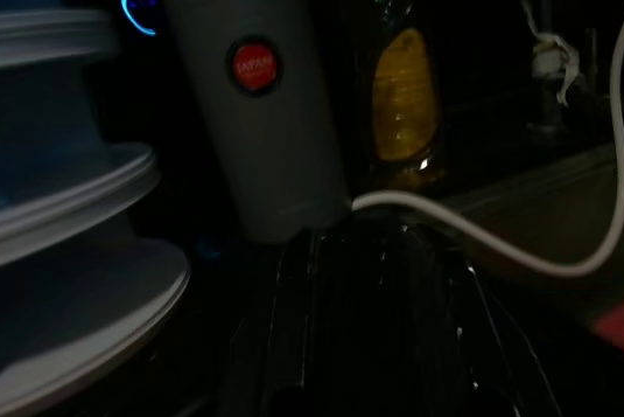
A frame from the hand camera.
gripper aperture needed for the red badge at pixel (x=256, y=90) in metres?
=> 0.040 m
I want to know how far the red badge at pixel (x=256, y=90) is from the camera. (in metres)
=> 0.391 m
